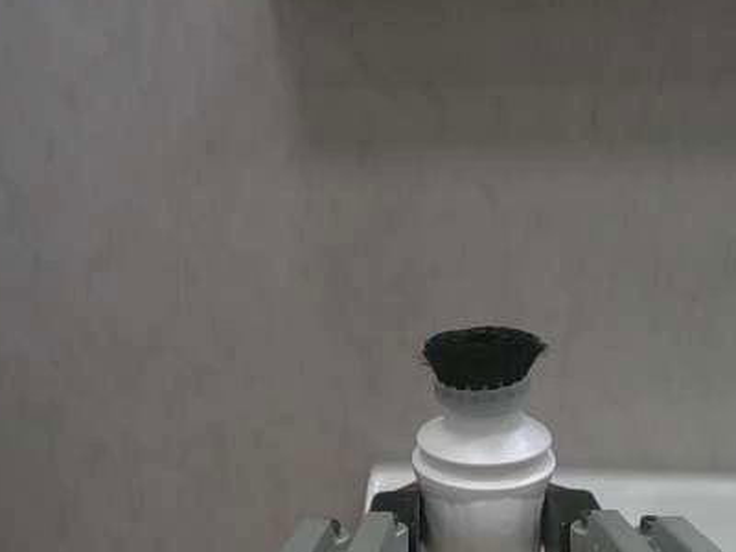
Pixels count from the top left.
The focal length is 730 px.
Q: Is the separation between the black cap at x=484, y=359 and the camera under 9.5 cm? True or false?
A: False.
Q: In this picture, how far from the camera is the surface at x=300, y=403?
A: 56.4 cm.
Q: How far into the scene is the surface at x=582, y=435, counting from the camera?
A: 52.7 cm.
